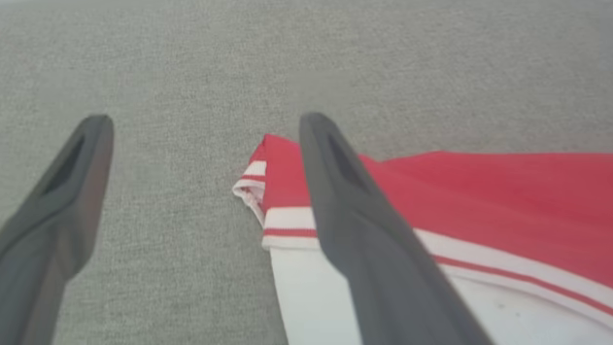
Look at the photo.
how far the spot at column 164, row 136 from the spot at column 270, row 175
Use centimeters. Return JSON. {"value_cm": 7.0}
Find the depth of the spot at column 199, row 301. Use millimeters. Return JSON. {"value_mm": 210}
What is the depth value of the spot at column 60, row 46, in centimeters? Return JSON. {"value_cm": 33.4}
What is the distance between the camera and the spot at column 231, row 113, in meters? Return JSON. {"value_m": 0.281}
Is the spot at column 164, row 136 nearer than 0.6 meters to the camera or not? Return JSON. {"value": true}
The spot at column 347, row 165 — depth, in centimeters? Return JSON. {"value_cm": 9.1}
